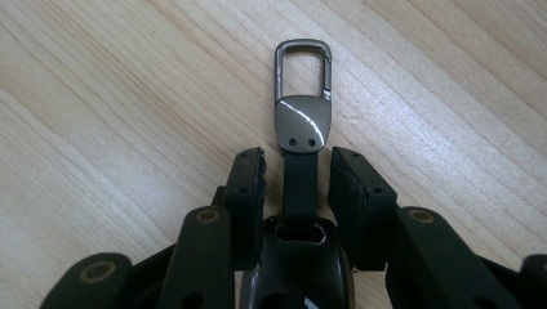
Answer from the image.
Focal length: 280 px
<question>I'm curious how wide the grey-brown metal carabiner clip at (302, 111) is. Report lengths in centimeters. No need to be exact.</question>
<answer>Approx. 2 centimetres</answer>
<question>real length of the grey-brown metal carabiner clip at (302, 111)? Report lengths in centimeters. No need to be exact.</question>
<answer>Approx. 4 centimetres</answer>
